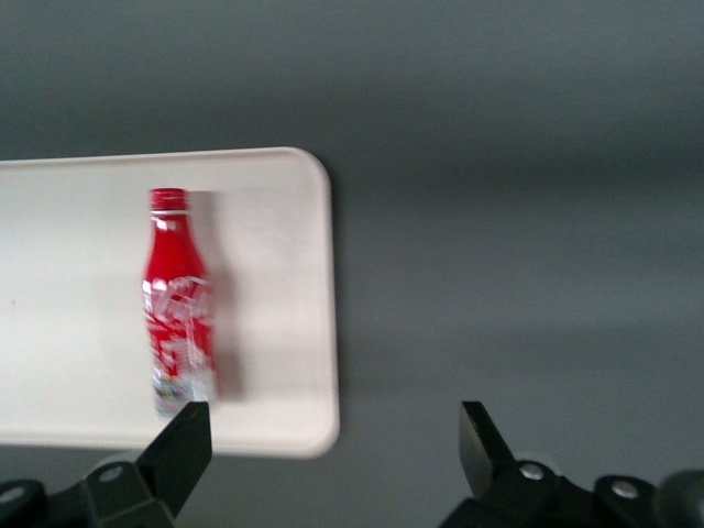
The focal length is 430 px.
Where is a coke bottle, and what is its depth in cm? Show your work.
Location: (178, 317)
Edges: (144, 304), (209, 298)
Apparent size = sqrt((209 - 144)^2 + (304 - 298)^2) = 65 px
Actual size: about 5.1 cm
Distance from the camera = focal length * actual size / apparent size = 430 * 5.1 / 65 = 33.7 cm
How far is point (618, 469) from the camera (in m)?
0.367
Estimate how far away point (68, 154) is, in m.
0.380
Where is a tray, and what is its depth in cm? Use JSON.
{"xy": [298, 331], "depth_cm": 37.8}
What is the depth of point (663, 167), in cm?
33.5
